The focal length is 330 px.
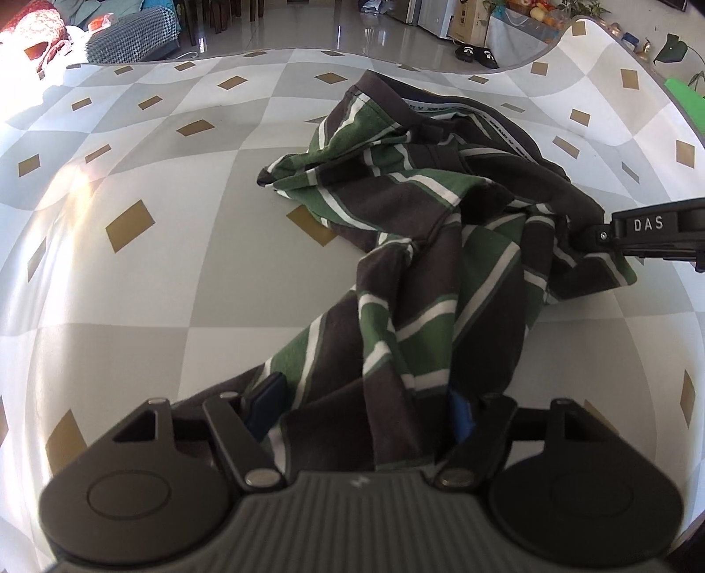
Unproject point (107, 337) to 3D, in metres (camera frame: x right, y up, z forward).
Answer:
(-0.171, -0.022, 0.175)

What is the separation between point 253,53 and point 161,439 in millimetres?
773

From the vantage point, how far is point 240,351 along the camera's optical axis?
0.183m

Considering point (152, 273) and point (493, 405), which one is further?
point (152, 273)

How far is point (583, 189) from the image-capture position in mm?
323

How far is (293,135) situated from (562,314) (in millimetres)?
307

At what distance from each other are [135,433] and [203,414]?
0.022 meters

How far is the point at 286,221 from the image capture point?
240 millimetres

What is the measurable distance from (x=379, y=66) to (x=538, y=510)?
2.466ft

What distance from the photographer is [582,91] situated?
486mm

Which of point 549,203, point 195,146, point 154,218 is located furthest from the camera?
point 195,146

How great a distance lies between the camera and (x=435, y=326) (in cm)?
14.1

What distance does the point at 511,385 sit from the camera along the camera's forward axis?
0.185 m

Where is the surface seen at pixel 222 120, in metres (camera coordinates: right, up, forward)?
(-0.181, 0.244, 0.359)

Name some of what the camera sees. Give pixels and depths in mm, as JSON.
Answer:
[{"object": "crumpled striped shirt", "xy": [423, 247], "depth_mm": 167}]

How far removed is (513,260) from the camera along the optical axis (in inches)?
6.88

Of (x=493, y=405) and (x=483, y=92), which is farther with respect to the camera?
(x=483, y=92)

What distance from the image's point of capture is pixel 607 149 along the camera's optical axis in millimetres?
430
